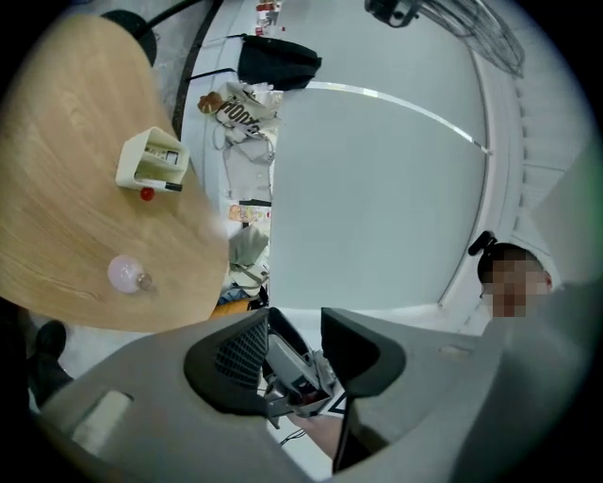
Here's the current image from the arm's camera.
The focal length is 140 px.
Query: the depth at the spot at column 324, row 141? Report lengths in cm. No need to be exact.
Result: 81 cm.
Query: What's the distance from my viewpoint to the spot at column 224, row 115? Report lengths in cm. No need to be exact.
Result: 54 cm.
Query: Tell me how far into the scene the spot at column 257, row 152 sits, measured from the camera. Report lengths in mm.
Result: 676 mm.
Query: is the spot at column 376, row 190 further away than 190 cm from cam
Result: No.
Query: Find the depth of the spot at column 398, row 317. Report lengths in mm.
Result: 1165 mm.
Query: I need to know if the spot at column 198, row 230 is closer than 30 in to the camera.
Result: Yes.
